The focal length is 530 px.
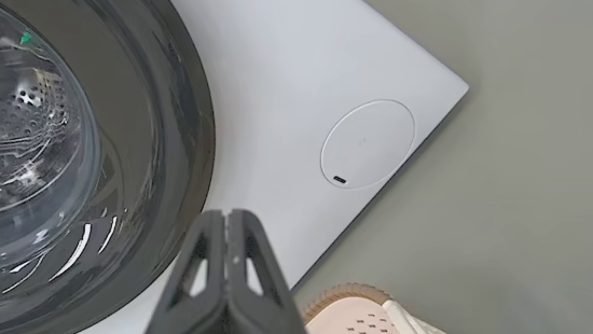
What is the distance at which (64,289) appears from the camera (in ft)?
1.635

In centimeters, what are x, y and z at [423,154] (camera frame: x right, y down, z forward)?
(13.9, -1.4, 62.0)

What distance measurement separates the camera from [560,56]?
54.0 centimetres

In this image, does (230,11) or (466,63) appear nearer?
(230,11)

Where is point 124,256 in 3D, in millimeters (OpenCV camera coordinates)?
(-168, 88, 497)

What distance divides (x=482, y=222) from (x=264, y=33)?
27.4cm

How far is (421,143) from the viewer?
604 mm

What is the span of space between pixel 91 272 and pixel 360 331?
262 millimetres

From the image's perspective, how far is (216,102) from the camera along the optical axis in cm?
47.5

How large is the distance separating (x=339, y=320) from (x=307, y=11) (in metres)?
0.271

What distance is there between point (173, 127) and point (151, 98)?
32 millimetres

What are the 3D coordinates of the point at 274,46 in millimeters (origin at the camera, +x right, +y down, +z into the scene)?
(-21, -106, 469)

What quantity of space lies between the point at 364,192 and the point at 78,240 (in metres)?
0.315

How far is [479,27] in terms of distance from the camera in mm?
634

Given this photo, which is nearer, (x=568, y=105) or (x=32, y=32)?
(x=32, y=32)

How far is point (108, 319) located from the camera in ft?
1.890

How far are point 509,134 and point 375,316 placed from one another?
0.750 feet

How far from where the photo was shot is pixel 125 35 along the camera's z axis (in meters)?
0.386

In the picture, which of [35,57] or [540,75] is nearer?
[35,57]

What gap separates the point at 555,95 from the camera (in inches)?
20.84

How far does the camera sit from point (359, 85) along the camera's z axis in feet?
1.726
